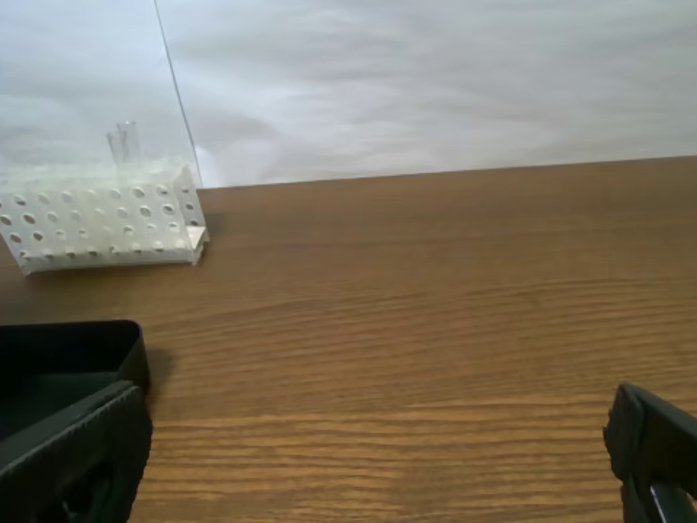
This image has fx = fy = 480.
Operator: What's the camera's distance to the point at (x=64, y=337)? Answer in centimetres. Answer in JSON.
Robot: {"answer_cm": 34.9}
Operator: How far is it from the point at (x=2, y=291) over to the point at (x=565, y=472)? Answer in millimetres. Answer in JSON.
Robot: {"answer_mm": 509}
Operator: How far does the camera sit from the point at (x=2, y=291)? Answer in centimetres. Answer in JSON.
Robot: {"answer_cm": 47.3}
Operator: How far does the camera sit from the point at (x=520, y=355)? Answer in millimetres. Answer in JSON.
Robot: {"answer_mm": 340}
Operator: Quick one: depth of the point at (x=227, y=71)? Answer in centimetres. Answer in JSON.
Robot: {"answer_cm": 56.7}
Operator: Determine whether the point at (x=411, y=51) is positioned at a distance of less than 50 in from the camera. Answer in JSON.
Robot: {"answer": true}
